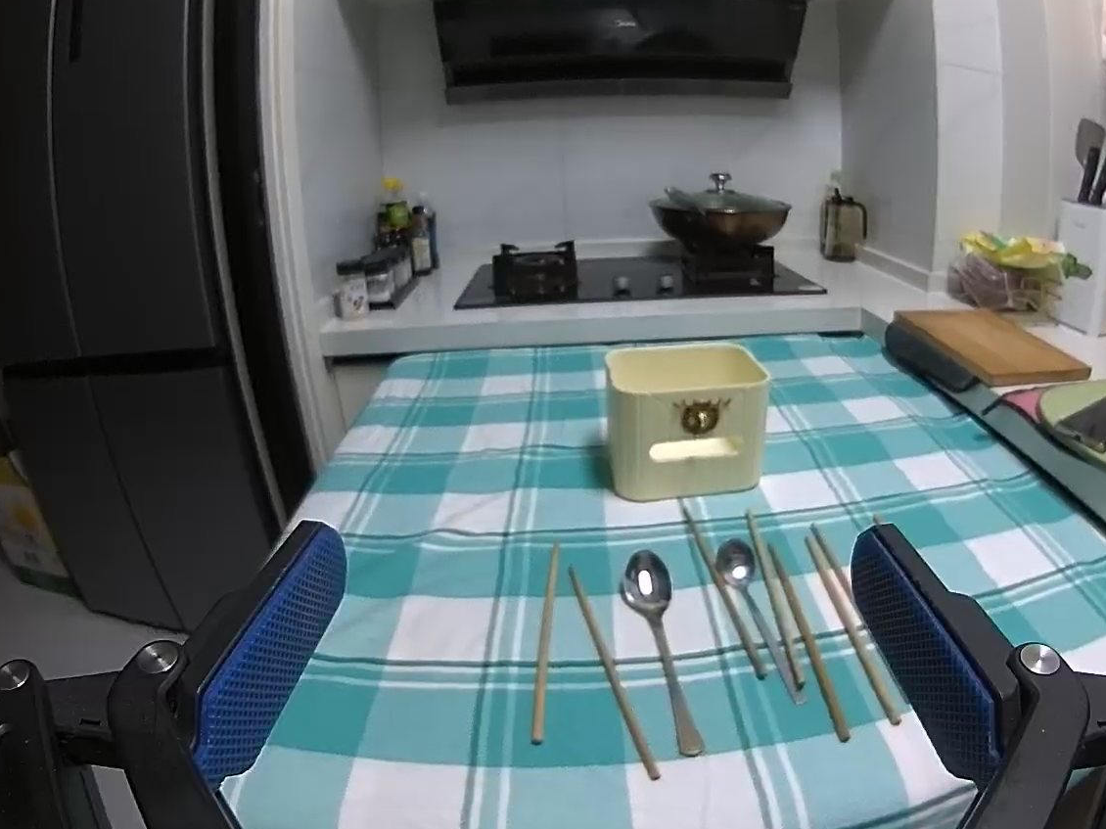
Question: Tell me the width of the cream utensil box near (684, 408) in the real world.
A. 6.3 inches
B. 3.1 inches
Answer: A.

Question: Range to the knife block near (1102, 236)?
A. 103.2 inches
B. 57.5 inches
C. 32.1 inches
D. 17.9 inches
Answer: C.

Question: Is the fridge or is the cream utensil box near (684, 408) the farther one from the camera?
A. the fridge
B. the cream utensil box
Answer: A.

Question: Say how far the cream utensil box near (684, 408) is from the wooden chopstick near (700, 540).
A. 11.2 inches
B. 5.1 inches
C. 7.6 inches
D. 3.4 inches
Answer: B.

